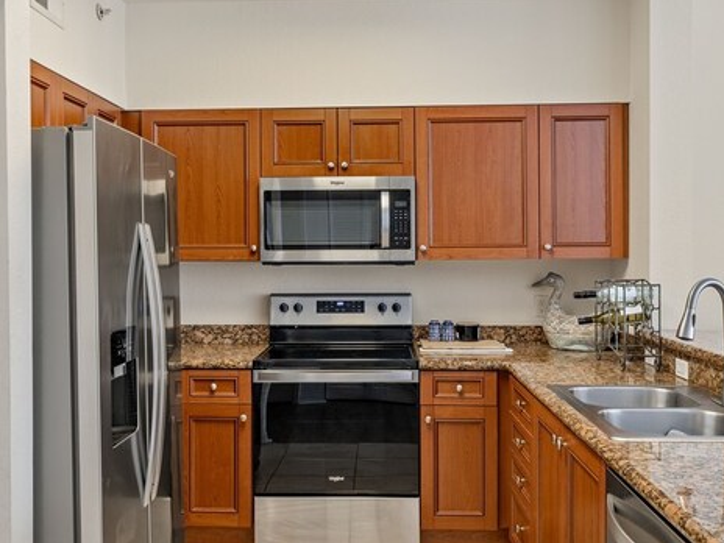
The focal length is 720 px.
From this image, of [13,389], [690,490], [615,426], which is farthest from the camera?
[615,426]

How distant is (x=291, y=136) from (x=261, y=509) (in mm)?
1768

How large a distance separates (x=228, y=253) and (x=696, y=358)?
2.10 meters

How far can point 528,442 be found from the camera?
282cm

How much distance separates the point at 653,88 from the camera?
3.31 m

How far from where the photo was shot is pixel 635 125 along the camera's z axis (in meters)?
3.44

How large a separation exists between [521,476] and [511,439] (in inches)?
9.5

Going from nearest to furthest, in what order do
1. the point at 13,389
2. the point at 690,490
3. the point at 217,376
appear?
the point at 690,490 → the point at 13,389 → the point at 217,376

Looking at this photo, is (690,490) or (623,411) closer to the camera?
(690,490)

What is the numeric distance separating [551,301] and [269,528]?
1755 mm

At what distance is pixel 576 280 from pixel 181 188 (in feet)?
6.85

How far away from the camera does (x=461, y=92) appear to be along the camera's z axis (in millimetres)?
3550

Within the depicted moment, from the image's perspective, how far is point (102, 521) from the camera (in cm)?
190

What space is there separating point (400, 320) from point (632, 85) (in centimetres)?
162

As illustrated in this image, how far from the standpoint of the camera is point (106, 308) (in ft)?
6.28

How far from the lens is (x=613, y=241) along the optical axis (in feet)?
11.6

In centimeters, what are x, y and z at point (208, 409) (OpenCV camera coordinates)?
(-70, 63, 326)

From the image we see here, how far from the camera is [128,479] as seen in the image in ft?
6.79

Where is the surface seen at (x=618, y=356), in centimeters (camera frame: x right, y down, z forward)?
(113, 37, 321)

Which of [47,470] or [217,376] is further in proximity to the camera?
[217,376]

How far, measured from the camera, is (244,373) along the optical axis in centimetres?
326

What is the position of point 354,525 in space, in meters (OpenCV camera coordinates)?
(-0.03, 1.14, 3.27)
